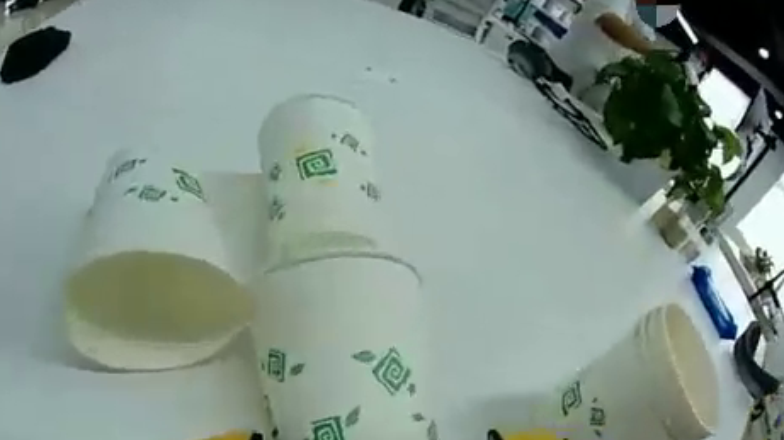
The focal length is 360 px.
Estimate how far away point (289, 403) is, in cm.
10.2
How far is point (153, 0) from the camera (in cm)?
36.8
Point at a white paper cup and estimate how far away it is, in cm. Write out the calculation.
Location: (315, 136)
Edge pixels: (267, 183), (373, 169)
Size in the image = sqrt((373 - 267)^2 + (183 - 169)^2) = 107 px
Real size ≈ 5.1 cm
Distance = focal length * real size / size in the image = 360 * 5.1 / 107 = 17.2 cm
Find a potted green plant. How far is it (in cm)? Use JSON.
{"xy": [655, 111], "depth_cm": 46.7}
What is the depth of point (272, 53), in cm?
34.9
